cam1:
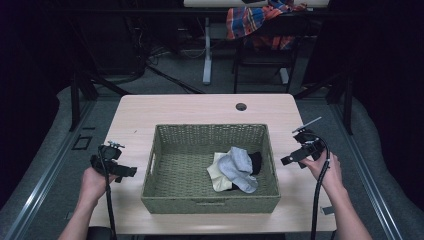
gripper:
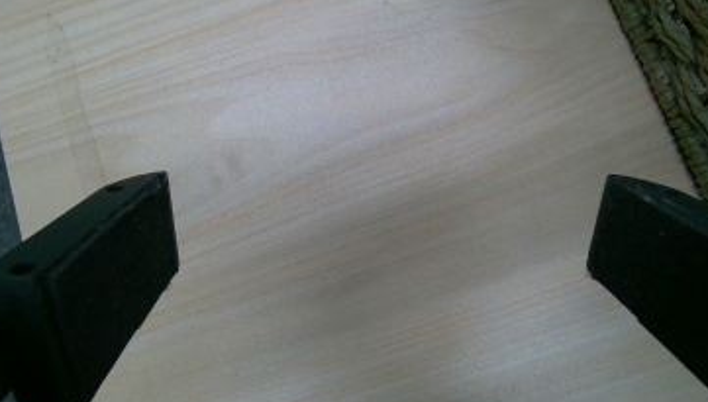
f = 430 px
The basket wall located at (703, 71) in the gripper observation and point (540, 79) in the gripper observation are 2 in apart.
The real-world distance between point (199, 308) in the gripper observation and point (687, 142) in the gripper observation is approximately 7 in.
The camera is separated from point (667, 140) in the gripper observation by 6 in.
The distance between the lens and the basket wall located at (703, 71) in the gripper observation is 5 in.
